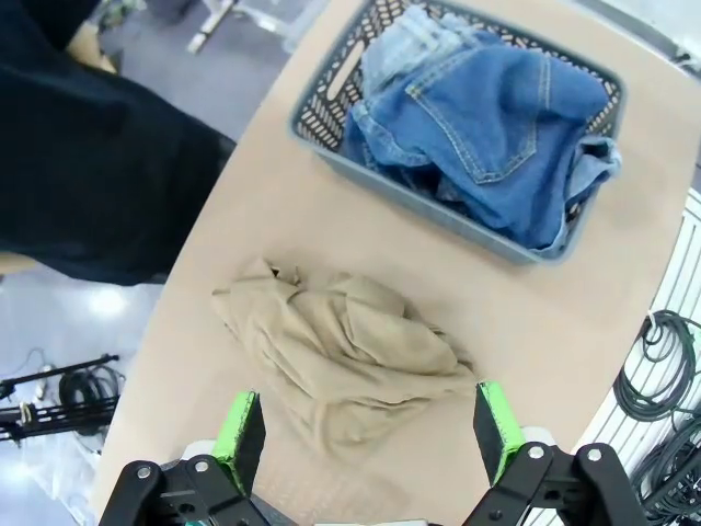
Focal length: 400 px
Where along the depth axis is point (332, 431), counting from the camera? No need to be exact. 431 millimetres
does point (298, 118) sit further than 220 millimetres away from the lens
Reply YES or NO. YES
Point (408, 130) or point (647, 239), which one's closer? point (408, 130)
I want to know how far point (364, 22) is from the camera. No need to be exact. 395 millimetres
Point (647, 239) and point (481, 209): distance? No need to be exact. 274 millimetres
how far away is point (481, 209) from the camera in this shot
No need to be exact. 327 millimetres
I want to know how far point (271, 465) is from the camera. No need to be exact. 489 millimetres
